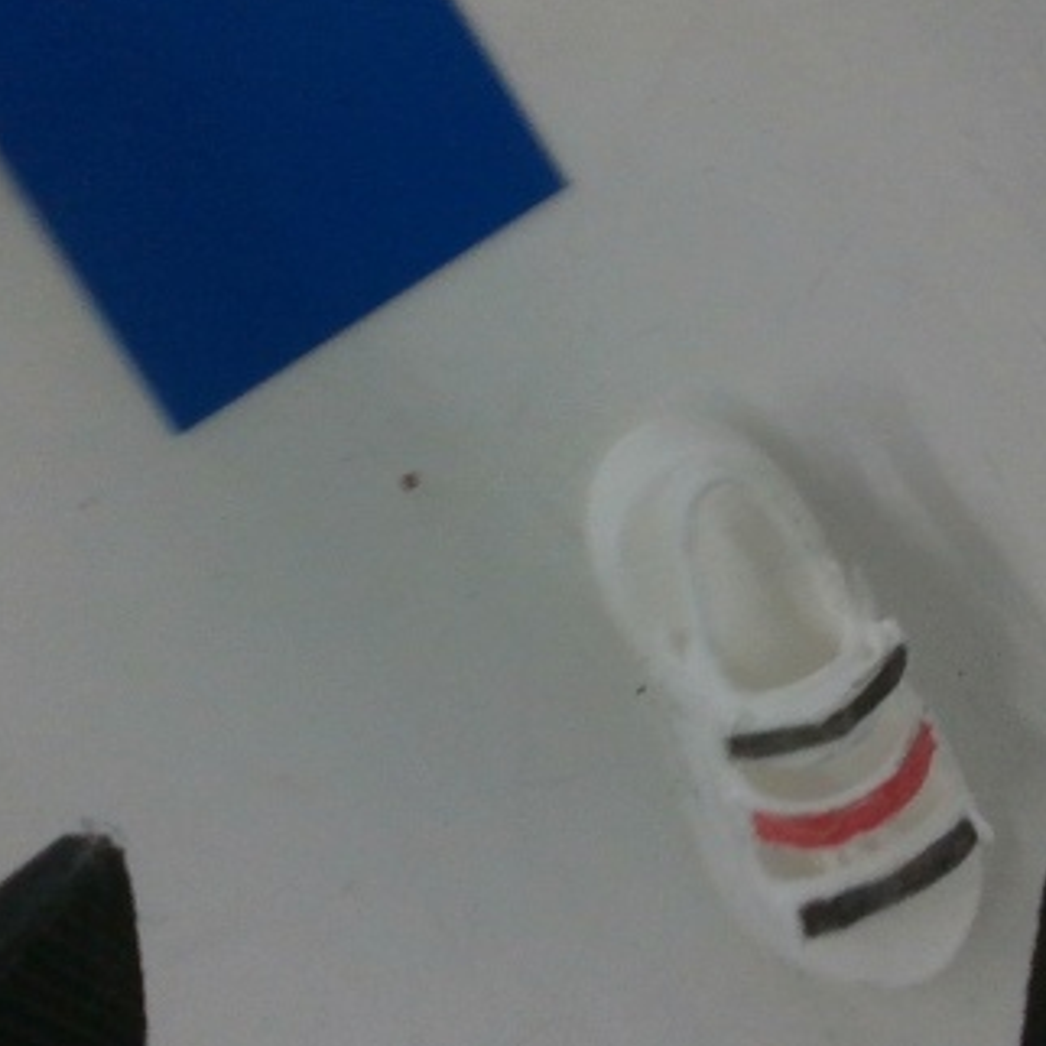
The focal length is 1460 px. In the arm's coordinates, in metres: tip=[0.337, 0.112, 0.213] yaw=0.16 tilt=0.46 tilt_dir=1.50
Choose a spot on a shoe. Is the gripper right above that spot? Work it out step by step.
Shoe: at (797, 700)
Going straight down, the gripper lands at: (432, 811)
Gap right in the picture ~ 0.068 m
Gap up in the picture ~ 0.024 m
Picture right, in the arm's axes = (cos(yaw), sin(yaw)) = (cos(0.16), sin(0.16)) = (0.987, 0.159)
Picture up, in the arm's axes = (-sin(yaw), cos(yaw)) = (-0.159, 0.987)
Move = gap right * picture right + gap up * picture up = 0.068 * (0.987, 0.159) + 0.024 * (-0.159, 0.987) = (0.063, 0.035) m
Target = tip + move = (0.337, 0.112) + (0.063, 0.035) = (0.400, 0.147) m
Length of the move = sqrt(0.063**2 + 0.035**2) = 0.072 m
Lined up (within 0.02 m)? 0.072 >= 0.02, so no
